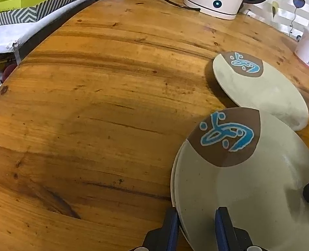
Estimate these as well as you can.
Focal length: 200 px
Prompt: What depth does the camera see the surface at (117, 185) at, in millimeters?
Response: 146 millimeters

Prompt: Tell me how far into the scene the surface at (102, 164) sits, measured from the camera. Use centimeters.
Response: 15.6 centimeters

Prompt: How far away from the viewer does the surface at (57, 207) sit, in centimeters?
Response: 12.9 centimeters

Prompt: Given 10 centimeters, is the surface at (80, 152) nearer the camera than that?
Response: No

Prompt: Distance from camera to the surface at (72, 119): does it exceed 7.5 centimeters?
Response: Yes

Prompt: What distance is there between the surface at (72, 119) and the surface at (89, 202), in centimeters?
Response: 8.1 centimeters

